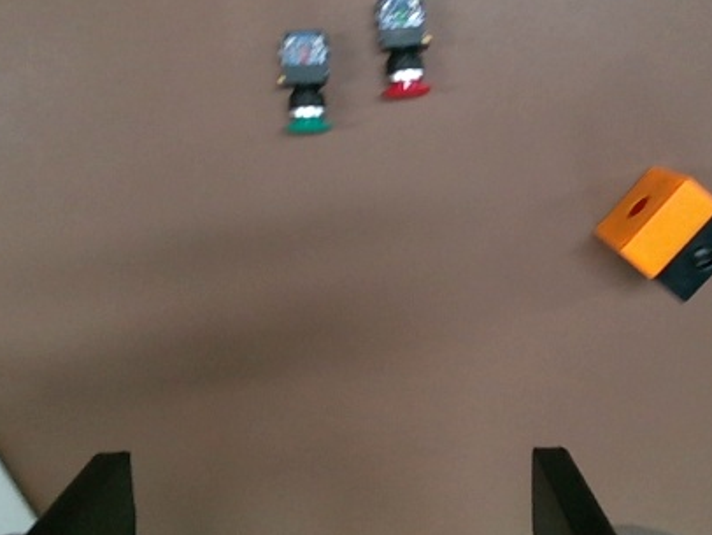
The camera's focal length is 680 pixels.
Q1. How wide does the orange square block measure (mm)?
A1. 75

